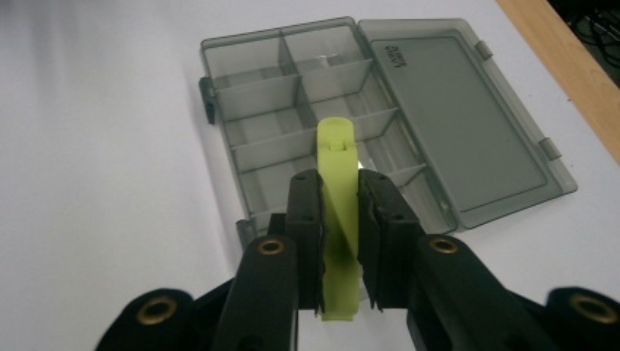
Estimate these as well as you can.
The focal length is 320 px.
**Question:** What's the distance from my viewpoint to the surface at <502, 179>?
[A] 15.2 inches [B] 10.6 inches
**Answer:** [B] 10.6 inches

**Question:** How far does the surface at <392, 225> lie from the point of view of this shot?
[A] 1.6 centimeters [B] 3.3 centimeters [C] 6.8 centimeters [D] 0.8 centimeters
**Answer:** [C] 6.8 centimeters

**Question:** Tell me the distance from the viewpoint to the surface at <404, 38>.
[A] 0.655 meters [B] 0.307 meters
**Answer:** [B] 0.307 meters

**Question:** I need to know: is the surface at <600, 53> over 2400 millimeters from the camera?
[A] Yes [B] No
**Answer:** [B] No

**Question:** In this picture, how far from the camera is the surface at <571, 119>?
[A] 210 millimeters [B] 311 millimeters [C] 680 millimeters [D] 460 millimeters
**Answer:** [B] 311 millimeters

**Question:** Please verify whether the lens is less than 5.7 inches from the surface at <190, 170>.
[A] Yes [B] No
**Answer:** [B] No

